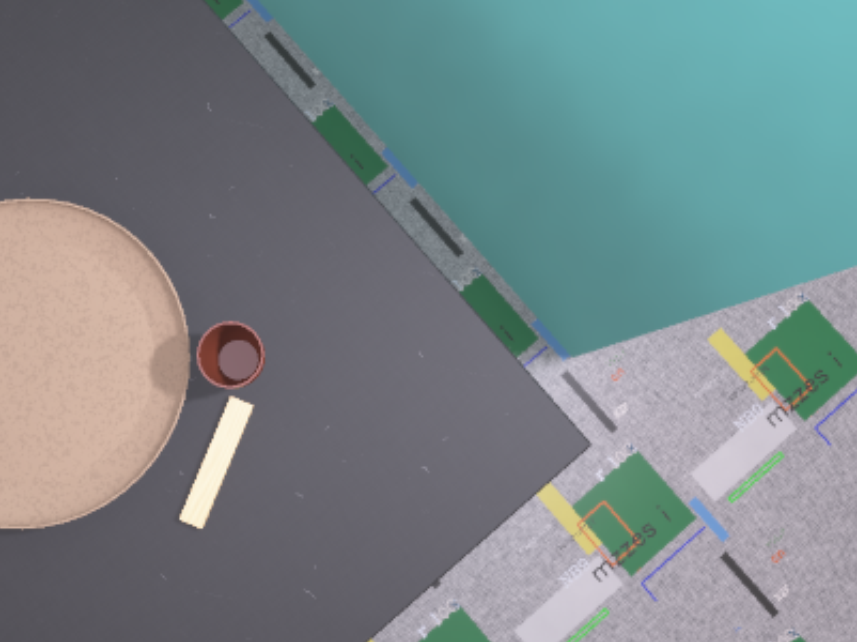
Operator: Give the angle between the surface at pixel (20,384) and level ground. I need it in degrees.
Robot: ~0 deg
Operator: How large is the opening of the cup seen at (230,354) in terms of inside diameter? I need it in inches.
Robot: ~1.8 inches
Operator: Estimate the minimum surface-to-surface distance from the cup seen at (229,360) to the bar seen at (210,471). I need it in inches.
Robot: ~0.5 inches
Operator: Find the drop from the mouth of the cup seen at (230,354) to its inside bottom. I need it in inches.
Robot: ~2.3 inches
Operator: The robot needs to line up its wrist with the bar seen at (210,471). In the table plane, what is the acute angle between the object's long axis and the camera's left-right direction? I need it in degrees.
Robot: ~68 deg
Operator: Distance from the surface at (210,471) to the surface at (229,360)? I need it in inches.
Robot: ~3.5 inches
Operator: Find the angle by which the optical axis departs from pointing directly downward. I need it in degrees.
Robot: ~7 deg
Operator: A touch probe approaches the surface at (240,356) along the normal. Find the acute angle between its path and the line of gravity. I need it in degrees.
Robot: ~1 deg
